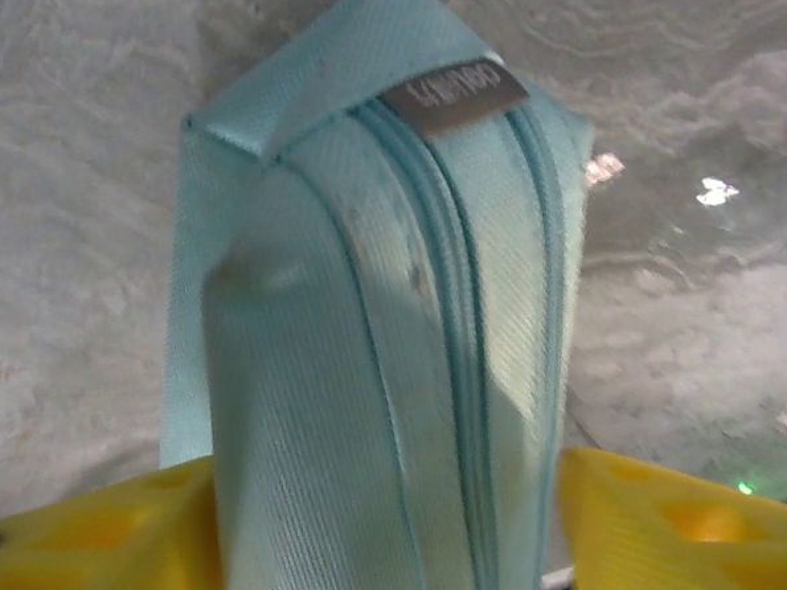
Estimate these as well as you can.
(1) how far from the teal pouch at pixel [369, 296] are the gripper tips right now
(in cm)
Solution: Approximately 4.6 centimetres
